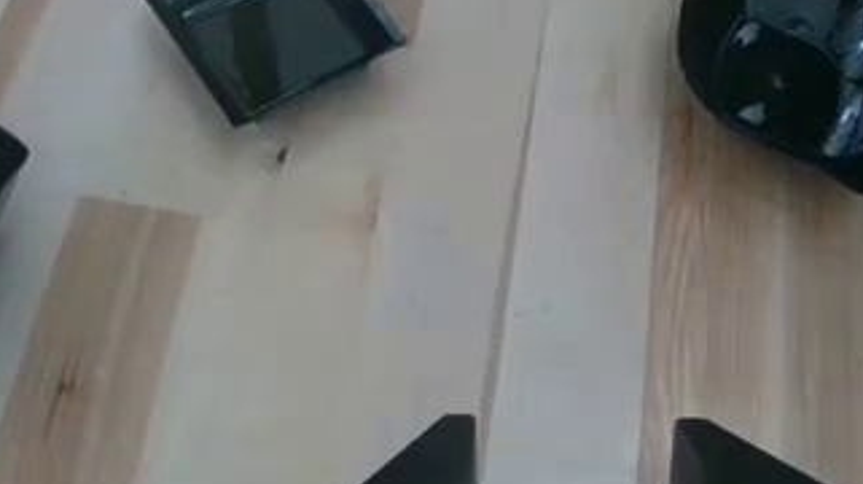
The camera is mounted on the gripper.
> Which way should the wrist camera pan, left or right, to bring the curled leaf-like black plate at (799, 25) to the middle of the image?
Right.
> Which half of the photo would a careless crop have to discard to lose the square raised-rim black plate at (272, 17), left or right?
Left.
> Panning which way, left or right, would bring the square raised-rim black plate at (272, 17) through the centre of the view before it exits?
Left.
